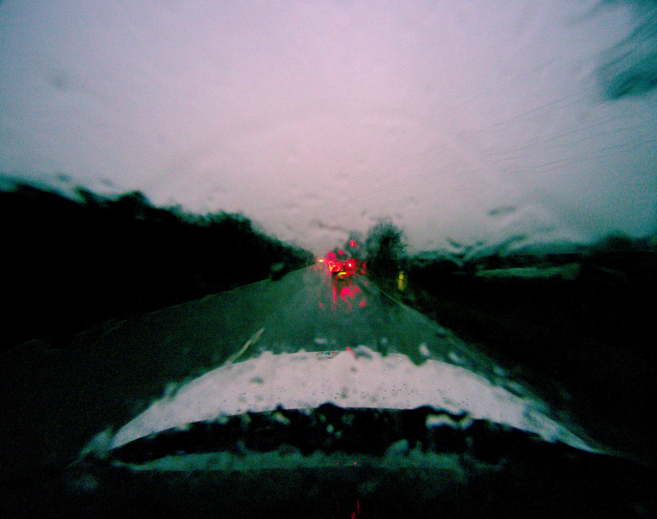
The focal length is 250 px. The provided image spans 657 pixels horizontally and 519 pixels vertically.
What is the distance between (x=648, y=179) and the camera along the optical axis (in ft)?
42.7

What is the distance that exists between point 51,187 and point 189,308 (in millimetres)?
8334

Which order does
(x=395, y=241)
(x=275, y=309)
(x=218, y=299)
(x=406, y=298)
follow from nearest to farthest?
1. (x=275, y=309)
2. (x=406, y=298)
3. (x=218, y=299)
4. (x=395, y=241)

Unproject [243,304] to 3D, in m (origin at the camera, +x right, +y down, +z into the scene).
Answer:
(-3.12, 1.60, 8.52)

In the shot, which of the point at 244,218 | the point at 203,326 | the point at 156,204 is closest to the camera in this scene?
the point at 203,326

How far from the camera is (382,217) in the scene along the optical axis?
3787 cm

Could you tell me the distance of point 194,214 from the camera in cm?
1990

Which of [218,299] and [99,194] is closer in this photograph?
[218,299]

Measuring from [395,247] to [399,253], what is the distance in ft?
3.55

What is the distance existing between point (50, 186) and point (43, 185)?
1128mm

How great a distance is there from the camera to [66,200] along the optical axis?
1044cm

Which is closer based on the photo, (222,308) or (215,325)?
(215,325)

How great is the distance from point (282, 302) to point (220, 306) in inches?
81.6

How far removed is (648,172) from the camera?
1302cm

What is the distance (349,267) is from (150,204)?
13.1 metres

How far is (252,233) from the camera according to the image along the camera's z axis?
102ft

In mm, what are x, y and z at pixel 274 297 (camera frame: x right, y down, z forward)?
(-2406, 1592, 10019)

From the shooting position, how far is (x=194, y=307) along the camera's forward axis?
8.22 m

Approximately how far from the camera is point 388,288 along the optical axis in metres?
12.0

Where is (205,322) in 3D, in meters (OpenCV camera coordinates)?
(-3.25, 1.61, 6.27)

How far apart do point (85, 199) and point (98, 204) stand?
661 millimetres

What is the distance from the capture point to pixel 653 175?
42.4 ft

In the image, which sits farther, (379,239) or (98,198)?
(379,239)
